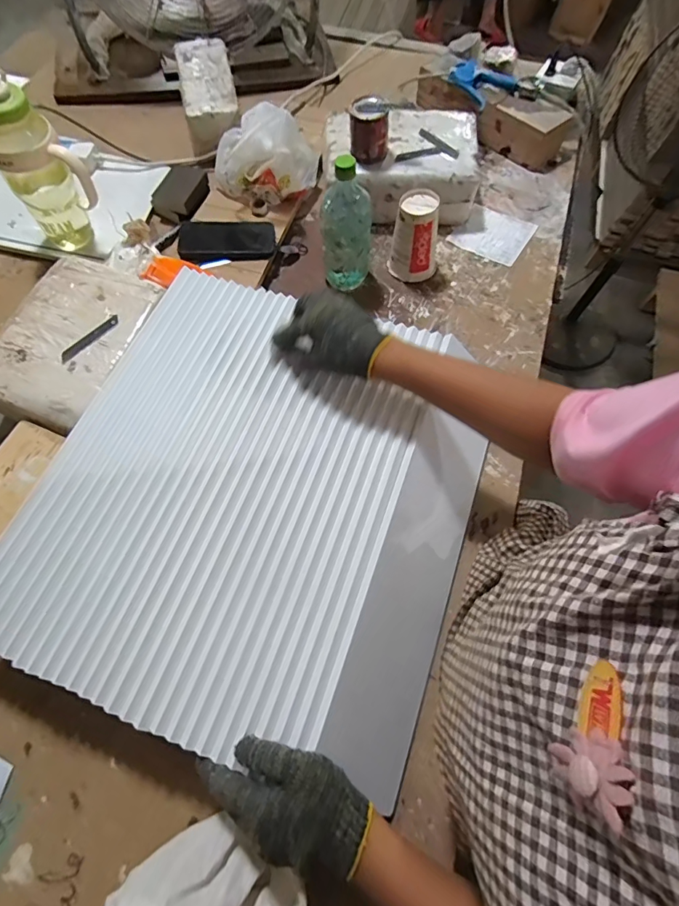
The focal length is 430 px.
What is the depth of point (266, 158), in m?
0.744
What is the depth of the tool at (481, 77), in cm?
86.0
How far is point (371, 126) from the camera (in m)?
0.699
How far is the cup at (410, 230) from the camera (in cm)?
73.2
